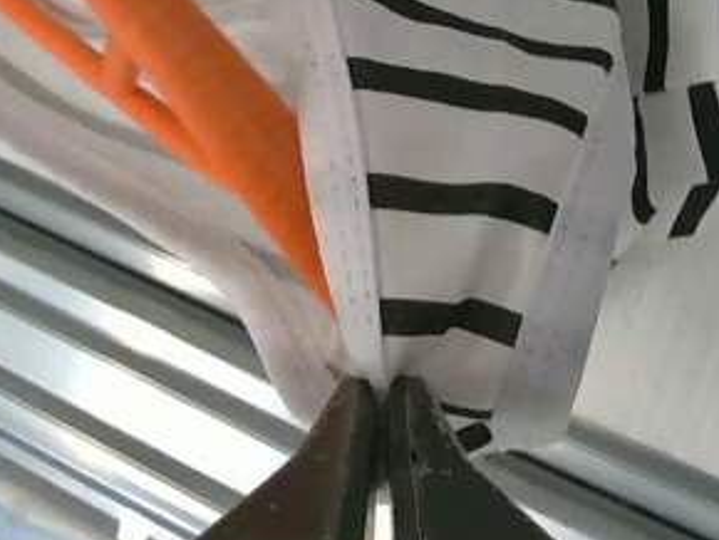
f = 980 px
Checking the surface at x=154, y=40 against the surface at x=492, y=1, the farther from the camera turns out to be the surface at x=492, y=1.
The real-world distance between the surface at x=311, y=229 and the surface at x=653, y=513 is approximately 6.1 inches.
The surface at x=142, y=365 is farther from the camera than the surface at x=710, y=152 by 4.6 inches.
Measured in 3D, the distance from the surface at x=33, y=511 to the surface at x=154, y=40 is 9.5 inches.
The camera depth at the surface at x=311, y=229 is 5.6 inches.
In camera coordinates, the surface at x=33, y=511 has a depth of 13.2 inches.
